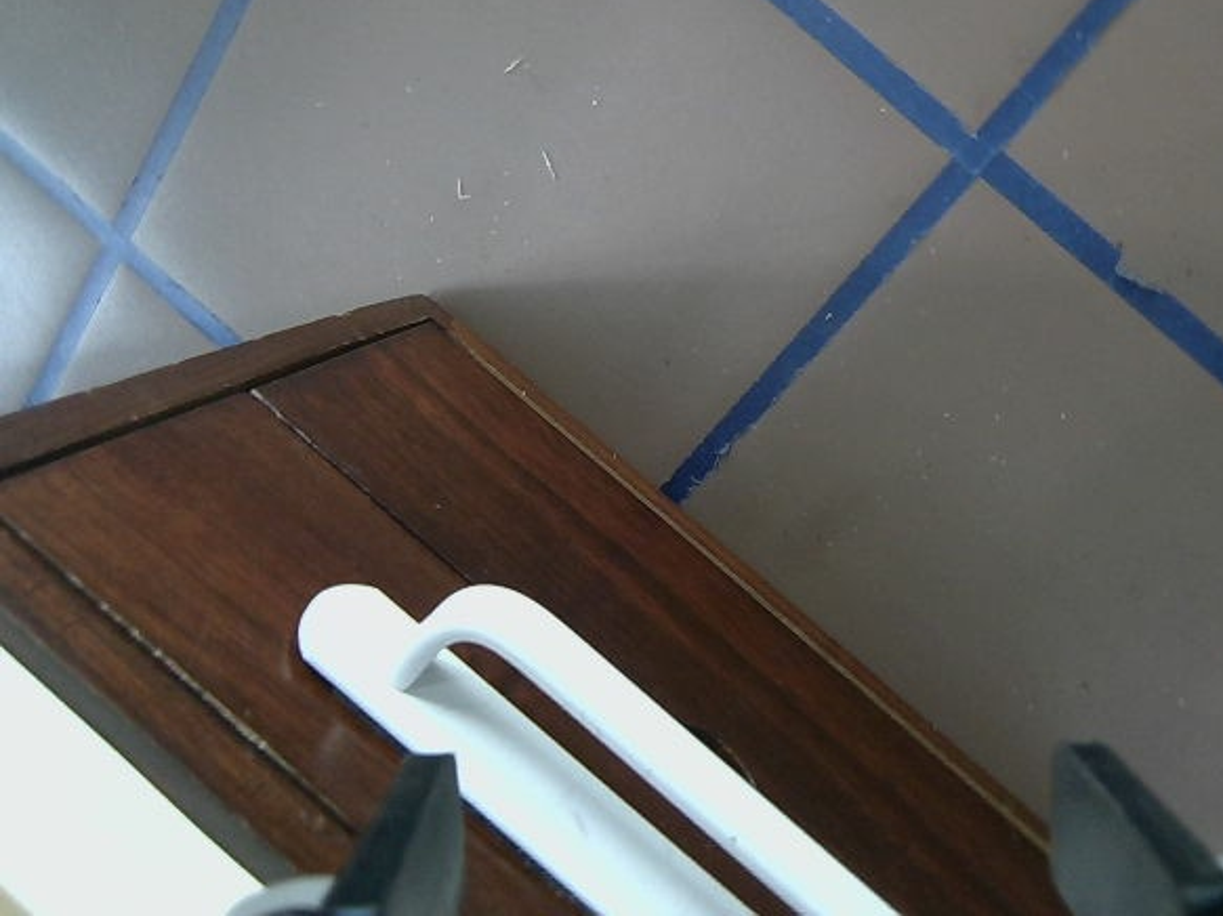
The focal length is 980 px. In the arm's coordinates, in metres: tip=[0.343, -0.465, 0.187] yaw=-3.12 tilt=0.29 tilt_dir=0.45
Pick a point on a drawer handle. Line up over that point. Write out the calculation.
Drawer handle: at (385, 658)
Spot straight below the gripper: (857, 463)
Error right in the picture ≈ -0.085 m
Error up in the picture ≈ -0.003 m
Picture right, in the arm's axes = (cos(yaw), sin(yaw)) = (cos(-3.12), sin(-3.12)) = (-1.000, -0.022)
Picture up, in the arm's axes = (-sin(yaw), cos(yaw)) = (0.022, -1.000)
Move = error right * picture right + error up * picture up = -0.085 * (-1.000, -0.022) + (-0.003) * (0.022, -1.000) = (0.085, 0.005) m
New position = tip + move = (0.343, -0.465) + (0.085, 0.005) = (0.428, -0.460) m
Length of the move = sqrt(0.085^2 + 0.005^2) = 0.085 m
Lined up before moving (within 0.02 m)? 0.085 >= 0.02, so no
